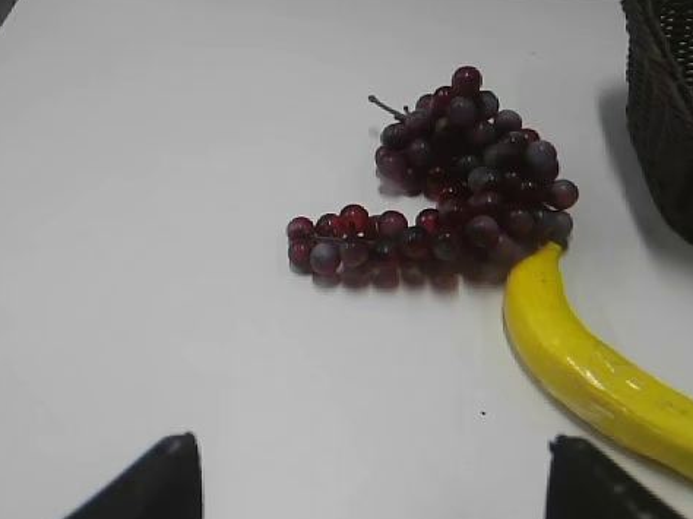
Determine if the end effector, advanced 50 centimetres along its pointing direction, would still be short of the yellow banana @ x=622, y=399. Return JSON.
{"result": false}
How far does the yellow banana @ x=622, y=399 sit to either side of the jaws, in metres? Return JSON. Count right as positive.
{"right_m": 0.128}
